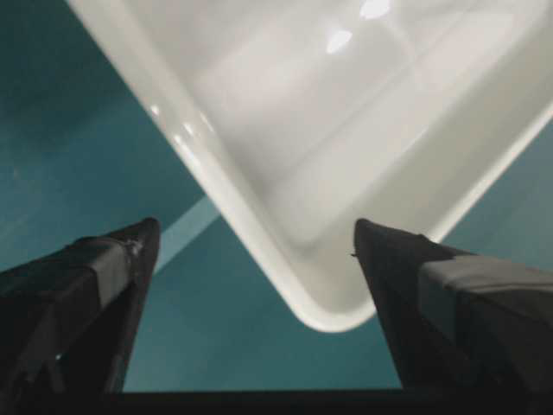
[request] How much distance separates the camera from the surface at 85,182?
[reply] The surface at 85,182 sits about 221 mm away.
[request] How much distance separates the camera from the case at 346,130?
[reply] The case at 346,130 sits about 277 mm away.
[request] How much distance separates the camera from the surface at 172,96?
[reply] The surface at 172,96 sits about 231 mm away.
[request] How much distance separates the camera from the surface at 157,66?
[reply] The surface at 157,66 sits about 226 mm away.
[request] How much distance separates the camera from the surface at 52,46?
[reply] The surface at 52,46 sits about 205 mm away.
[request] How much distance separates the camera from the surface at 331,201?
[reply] The surface at 331,201 sits about 280 mm away.
